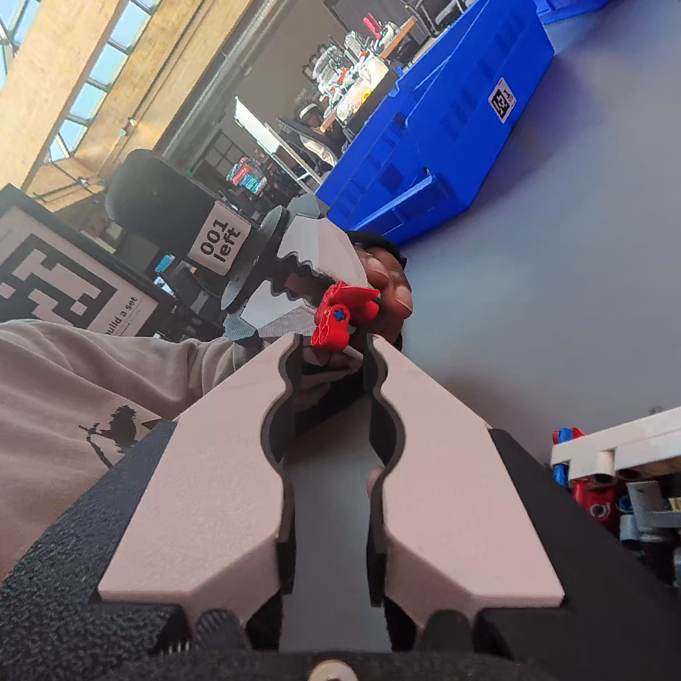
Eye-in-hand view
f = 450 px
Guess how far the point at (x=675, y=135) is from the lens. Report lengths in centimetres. approximately 28.2 cm
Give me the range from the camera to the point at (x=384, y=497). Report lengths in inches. approximately 3.0 in
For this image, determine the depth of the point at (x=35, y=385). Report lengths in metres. approximately 0.318 m
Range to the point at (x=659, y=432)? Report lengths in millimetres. approximately 125 mm
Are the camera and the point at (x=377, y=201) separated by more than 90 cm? no
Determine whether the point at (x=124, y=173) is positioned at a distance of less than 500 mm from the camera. yes
